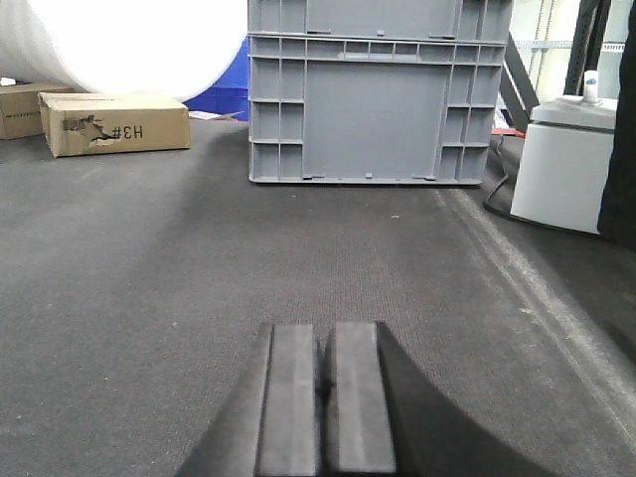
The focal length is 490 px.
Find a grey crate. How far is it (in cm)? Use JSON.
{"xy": [455, 20], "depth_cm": 73.9}
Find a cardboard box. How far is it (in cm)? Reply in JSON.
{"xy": [86, 123], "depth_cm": 91.7}
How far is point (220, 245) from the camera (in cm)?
57.7
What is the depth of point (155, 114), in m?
0.97
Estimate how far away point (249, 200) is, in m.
0.74
